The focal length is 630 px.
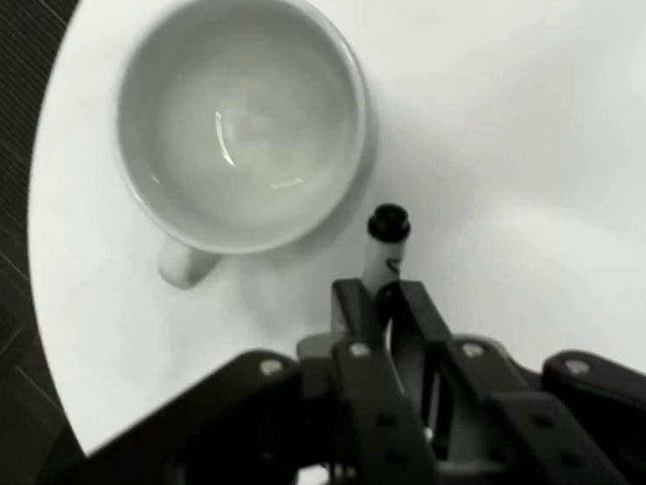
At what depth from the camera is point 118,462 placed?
91 mm

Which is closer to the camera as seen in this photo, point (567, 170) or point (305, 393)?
point (305, 393)

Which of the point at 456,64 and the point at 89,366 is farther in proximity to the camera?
the point at 89,366

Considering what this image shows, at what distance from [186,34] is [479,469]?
249mm

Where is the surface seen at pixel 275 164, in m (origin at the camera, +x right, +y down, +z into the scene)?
(-0.027, -0.044, 0.354)

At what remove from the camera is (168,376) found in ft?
1.314

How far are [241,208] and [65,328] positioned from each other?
0.530 ft

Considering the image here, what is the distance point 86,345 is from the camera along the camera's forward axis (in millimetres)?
408

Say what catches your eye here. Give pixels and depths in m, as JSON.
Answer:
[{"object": "mug", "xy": [244, 122], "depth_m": 0.348}, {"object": "table", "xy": [568, 183], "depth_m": 0.343}, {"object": "marker", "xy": [387, 255], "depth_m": 0.161}]

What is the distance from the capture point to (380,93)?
0.352 meters

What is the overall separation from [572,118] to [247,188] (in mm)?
172

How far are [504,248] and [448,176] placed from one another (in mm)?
49

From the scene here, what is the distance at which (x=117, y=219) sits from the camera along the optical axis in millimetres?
388

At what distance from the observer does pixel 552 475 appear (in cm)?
8.8

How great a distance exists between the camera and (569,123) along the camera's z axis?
0.339 metres

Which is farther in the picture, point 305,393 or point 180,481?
point 305,393

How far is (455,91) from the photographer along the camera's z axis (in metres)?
0.345

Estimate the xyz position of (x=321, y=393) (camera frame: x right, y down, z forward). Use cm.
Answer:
(0.0, 2.9, 12.1)
